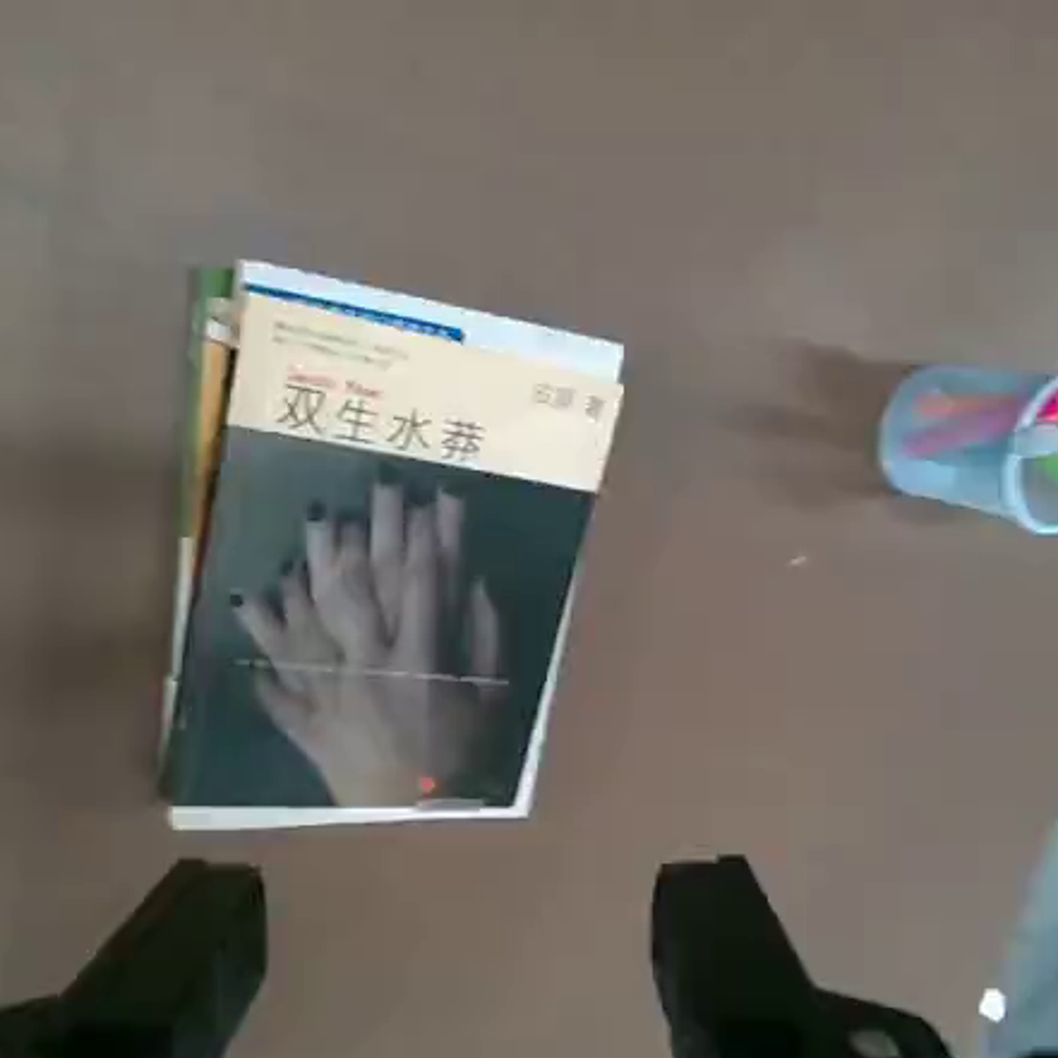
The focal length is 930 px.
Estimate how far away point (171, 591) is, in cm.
41.2
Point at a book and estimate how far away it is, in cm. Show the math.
Position in the image: (413, 469)
Edge pixels: (207, 545), (568, 599)
Size in pixels = √((568 − 207)² + (599 − 545)²) = 365 px
True size ≈ 16.0 cm
Distance from the camera = focal length × true size / size in pixels = 930 × 16.0 / 365 = 40.8 cm
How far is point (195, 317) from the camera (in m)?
0.377
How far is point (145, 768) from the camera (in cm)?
42.8
